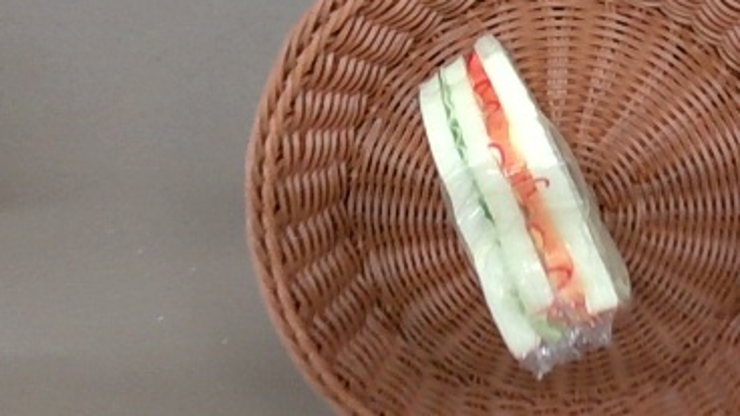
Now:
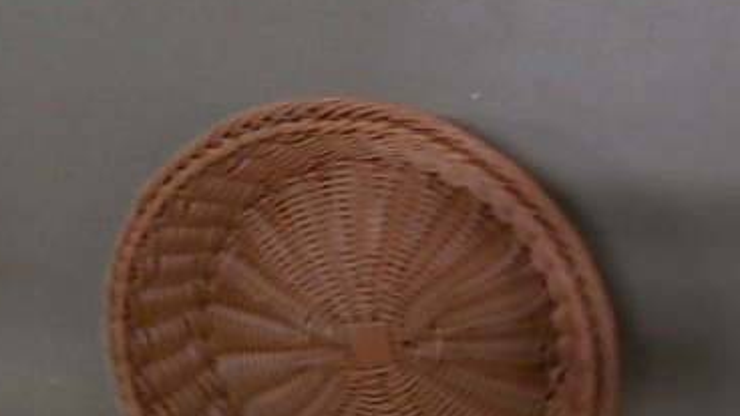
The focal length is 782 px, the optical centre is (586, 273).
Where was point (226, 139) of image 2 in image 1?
out of view
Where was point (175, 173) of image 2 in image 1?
[327, 16]
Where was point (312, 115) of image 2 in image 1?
out of view
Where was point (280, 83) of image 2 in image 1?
out of view
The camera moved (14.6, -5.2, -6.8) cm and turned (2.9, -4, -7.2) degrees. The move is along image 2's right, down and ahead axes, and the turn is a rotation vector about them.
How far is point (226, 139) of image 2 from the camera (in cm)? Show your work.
Match in image 1: out of view, so can't triangulate
Estimated depth ≈ 40.7 cm
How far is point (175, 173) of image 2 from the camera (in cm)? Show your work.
Match in image 1: (327, 16)
Lens distortion: small
Without the rotation = (327, 16) rotated by (-2.9, 4, 7.2) degrees = (420, 38)
Shift in x = 420 - 175 = 245 px
Pixels from centre = 420 - 586 = -166 px
Depth = (focal length * move right - pixels from centre * move ahead) / shift = (782 * 14.6 - (-166) * (-6.8)) / 245 = (11417.2 - 1128.8) / 245 = 10288.4 / 245 = 42.0 cm
